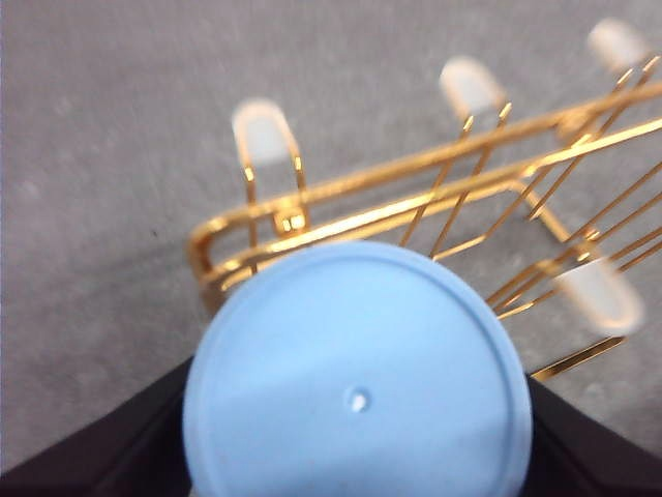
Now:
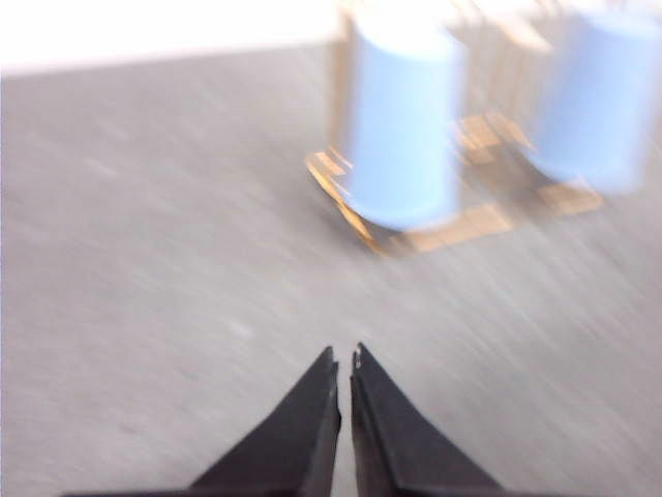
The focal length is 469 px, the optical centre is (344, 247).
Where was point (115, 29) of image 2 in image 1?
out of view
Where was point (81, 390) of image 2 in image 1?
out of view
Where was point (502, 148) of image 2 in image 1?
[505, 227]
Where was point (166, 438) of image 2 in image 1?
out of view
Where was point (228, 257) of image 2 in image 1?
out of view
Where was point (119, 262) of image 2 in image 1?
out of view
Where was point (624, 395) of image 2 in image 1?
out of view
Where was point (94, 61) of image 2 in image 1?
out of view
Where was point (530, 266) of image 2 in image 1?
out of view
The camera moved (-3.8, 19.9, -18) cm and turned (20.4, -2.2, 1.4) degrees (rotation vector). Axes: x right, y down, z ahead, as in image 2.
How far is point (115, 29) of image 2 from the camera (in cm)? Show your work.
Same point in image 1: out of view, so can't triangulate
Estimated depth ~ 59.6 cm
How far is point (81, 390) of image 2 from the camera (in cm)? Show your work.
Same point in image 1: out of view, so can't triangulate
Estimated depth ~ 26.7 cm
